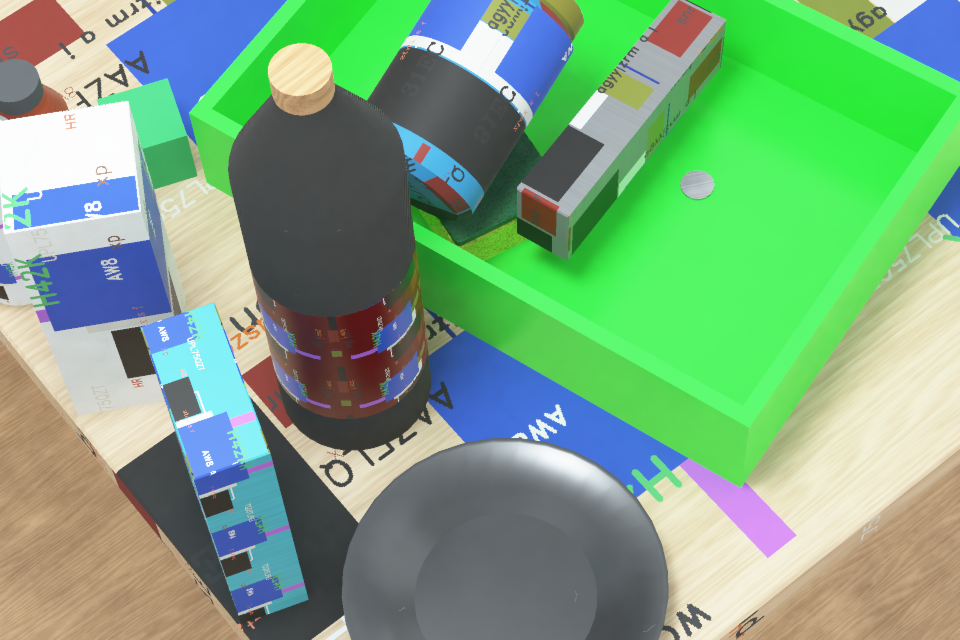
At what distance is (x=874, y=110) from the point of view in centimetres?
141.0

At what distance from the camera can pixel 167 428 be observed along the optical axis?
134.7cm

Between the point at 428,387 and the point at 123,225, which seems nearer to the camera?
the point at 123,225

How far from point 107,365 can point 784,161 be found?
427 millimetres

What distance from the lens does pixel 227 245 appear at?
4.618ft

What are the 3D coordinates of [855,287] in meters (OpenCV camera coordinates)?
(0.212, -0.018, 1.317)

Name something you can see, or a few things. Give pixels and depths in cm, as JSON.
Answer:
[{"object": "coin", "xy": [697, 185], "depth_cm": 141.0}]

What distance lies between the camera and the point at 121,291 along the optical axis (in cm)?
124.5

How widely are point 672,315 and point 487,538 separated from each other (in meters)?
0.18

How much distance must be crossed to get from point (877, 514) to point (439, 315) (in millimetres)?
280

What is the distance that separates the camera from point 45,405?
241.9cm

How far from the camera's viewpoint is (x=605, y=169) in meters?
1.32

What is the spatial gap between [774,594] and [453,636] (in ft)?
0.58

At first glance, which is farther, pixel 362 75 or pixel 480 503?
pixel 362 75

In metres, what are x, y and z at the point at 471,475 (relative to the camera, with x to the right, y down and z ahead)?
(-0.005, 0.087, 1.309)

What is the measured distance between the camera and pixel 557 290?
138.0 cm

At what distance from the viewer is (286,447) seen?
1.34 m

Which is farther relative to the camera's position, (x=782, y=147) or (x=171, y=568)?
(x=171, y=568)
